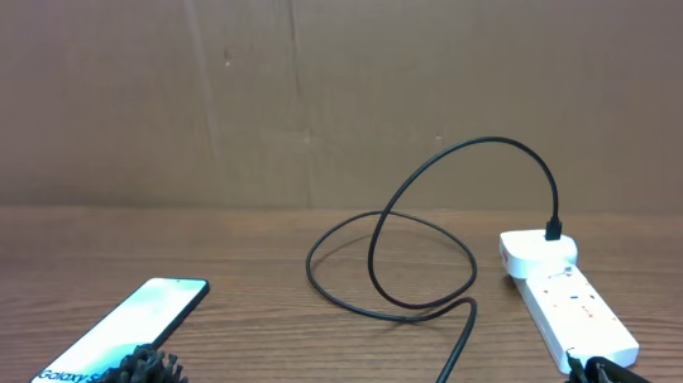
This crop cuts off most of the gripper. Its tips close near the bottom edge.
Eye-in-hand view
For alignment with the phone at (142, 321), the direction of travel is left.
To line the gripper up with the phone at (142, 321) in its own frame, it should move 23.2 cm to the left and 17.4 cm down.
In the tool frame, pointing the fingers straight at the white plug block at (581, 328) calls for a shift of 16.3 cm to the right and 14.7 cm down.
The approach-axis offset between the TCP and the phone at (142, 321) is 24.3 cm.
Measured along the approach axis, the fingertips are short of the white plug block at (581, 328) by 20.2 cm.
